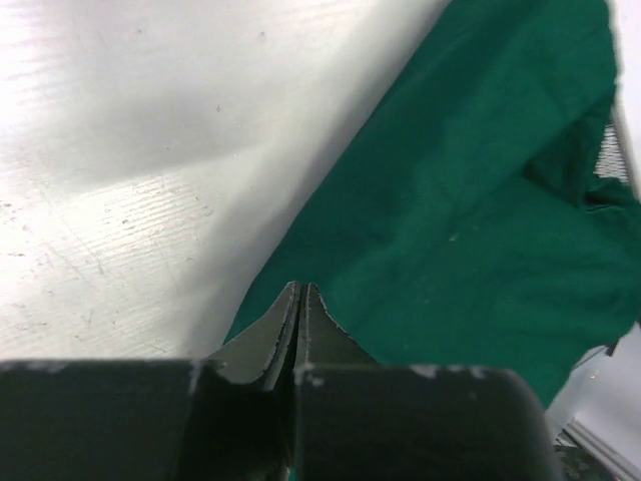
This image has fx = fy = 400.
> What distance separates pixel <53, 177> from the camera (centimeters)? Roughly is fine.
17 cm.
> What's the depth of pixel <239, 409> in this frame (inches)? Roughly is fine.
2 in.
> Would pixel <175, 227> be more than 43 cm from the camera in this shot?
No.
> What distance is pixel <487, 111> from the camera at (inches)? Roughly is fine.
8 in.
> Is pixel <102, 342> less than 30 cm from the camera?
Yes.
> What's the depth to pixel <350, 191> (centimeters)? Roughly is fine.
22 cm.
